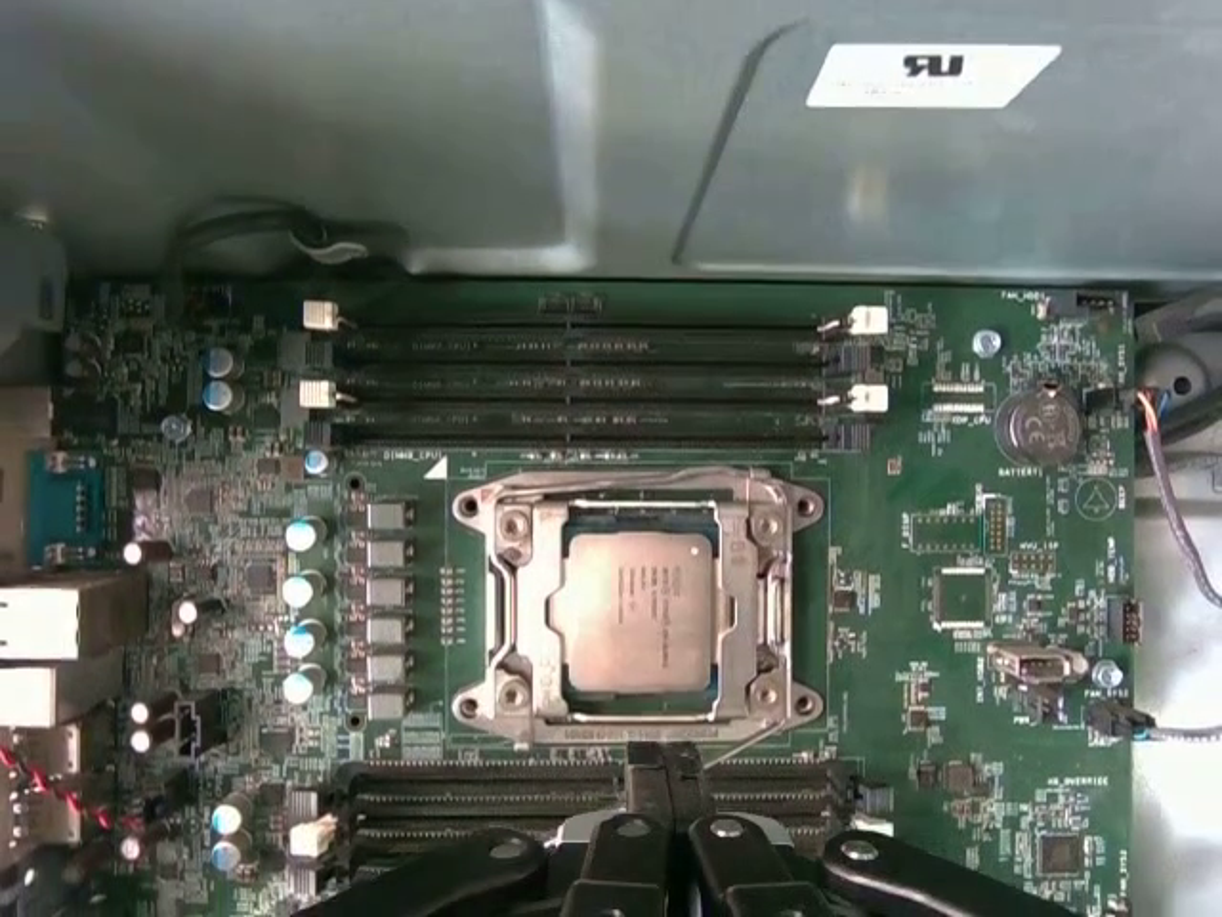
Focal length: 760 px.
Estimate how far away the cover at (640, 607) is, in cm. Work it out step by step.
Physical span ≈ 8.3 cm
Opposite edges: (488, 606), (792, 609)
Apparent span = sqrt((792 - 488)^2 + (609 - 606)^2) = 304 px
Distance from the camera = focal length * physical span / apparent span = 760 * 8.3 / 304 = 20.8 cm
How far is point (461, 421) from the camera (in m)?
0.210
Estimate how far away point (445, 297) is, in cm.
21.1
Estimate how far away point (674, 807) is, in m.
0.120
